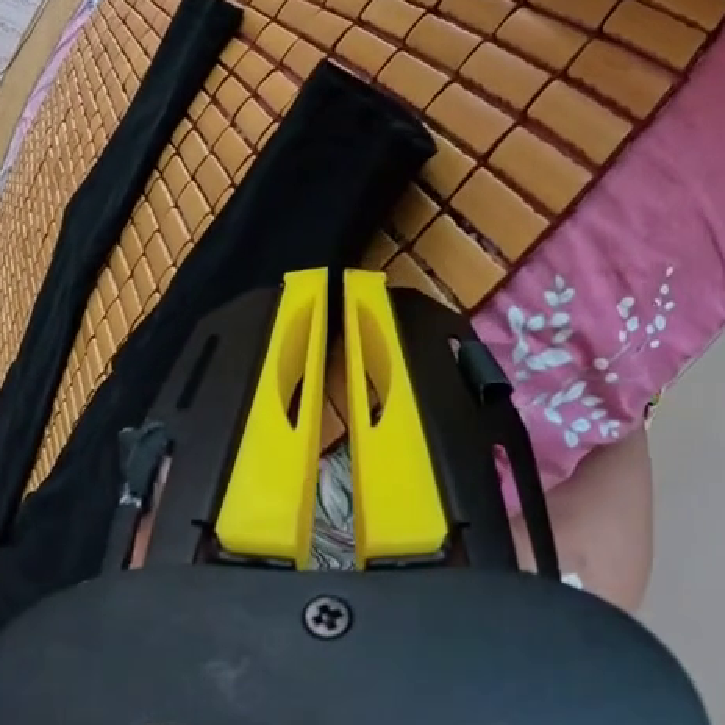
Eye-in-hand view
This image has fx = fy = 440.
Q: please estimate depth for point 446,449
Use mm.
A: 76 mm
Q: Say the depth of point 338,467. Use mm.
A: 211 mm
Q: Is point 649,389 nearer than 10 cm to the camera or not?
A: Nope
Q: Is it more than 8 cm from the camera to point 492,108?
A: Yep
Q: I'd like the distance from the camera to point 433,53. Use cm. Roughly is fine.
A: 18 cm
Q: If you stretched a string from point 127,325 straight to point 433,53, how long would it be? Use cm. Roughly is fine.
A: 29 cm
